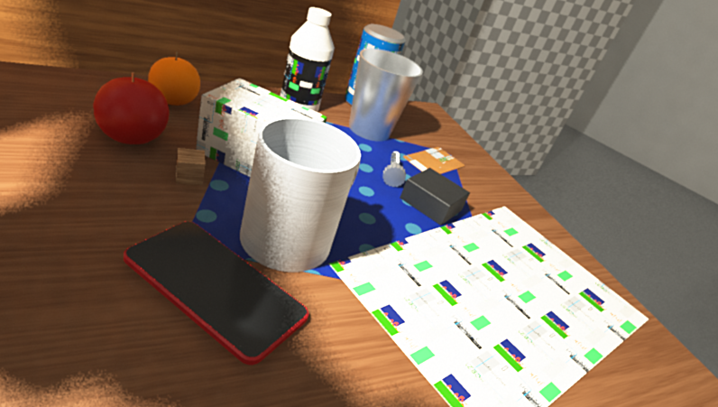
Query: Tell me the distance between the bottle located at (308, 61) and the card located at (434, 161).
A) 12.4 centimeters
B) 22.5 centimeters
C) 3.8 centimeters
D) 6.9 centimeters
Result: B
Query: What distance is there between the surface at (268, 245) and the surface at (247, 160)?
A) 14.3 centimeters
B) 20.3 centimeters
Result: A
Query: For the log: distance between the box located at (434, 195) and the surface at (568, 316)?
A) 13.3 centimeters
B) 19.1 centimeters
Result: B
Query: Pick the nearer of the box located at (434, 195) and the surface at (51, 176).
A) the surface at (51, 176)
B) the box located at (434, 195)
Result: A
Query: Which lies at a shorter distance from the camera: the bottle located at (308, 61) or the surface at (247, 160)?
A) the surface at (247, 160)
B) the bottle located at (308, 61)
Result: A
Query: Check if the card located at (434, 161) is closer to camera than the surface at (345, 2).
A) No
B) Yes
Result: B
